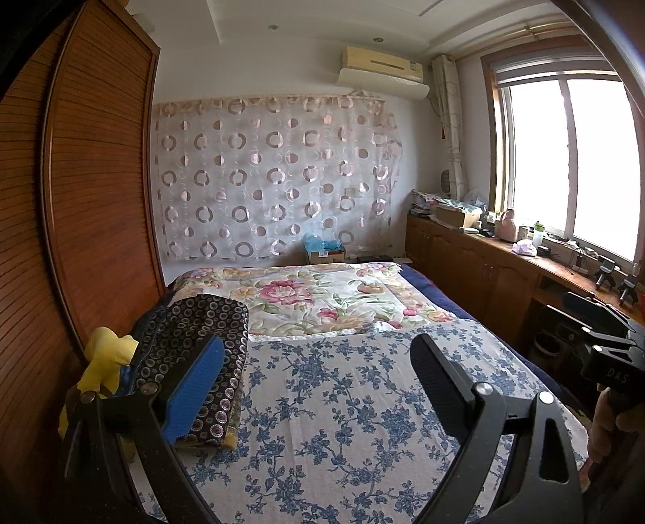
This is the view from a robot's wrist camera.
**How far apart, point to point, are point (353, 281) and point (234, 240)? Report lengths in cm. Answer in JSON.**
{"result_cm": 118.6}

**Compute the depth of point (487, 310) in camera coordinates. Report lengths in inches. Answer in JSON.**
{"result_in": 53.9}

